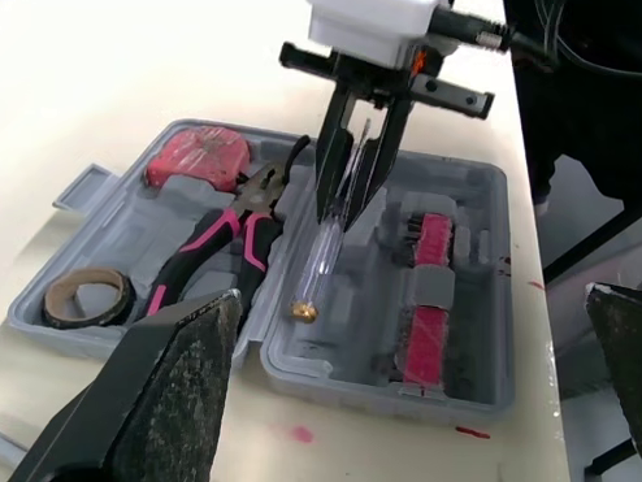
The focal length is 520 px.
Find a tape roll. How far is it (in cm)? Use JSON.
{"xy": [61, 291], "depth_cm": 25.4}
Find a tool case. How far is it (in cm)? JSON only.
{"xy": [333, 360], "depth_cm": 24.5}
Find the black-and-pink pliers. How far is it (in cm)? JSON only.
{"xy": [250, 215], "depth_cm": 30.7}
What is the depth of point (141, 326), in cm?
7.4
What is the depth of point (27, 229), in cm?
30.4
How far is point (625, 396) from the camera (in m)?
0.091
